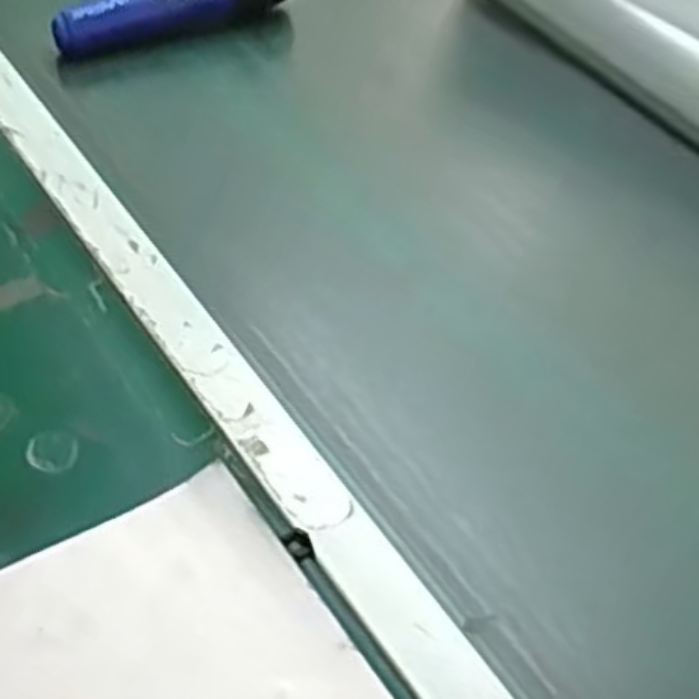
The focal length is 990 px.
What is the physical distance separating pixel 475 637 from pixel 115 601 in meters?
0.178

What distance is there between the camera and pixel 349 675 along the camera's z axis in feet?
1.474

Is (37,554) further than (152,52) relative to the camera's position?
No

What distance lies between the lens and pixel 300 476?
53.2 centimetres

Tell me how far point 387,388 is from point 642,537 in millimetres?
161

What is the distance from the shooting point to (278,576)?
0.483 meters

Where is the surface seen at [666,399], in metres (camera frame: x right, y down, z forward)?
(0.182, 0.033, 0.628)

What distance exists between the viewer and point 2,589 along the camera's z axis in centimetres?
46.2

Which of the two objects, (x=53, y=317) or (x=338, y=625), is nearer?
(x=338, y=625)

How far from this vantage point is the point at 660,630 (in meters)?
0.520

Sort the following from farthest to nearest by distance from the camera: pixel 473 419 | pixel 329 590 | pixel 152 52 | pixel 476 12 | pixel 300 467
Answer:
pixel 476 12
pixel 152 52
pixel 473 419
pixel 300 467
pixel 329 590

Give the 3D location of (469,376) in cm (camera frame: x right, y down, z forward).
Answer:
(6.9, 1.9, 61.7)

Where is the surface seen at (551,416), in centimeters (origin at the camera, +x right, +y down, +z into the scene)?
(11.5, 4.1, 60.7)

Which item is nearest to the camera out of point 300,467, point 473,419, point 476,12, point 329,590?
point 329,590

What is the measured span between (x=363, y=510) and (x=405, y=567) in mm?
38

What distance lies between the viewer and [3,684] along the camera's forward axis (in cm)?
42.7

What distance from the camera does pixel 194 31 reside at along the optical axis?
830mm

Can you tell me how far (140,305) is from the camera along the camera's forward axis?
61.1cm

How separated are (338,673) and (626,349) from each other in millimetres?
300

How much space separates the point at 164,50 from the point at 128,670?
545 mm

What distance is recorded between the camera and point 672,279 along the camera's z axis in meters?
0.701

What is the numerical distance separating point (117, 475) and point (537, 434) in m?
0.242

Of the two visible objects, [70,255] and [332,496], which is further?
[70,255]
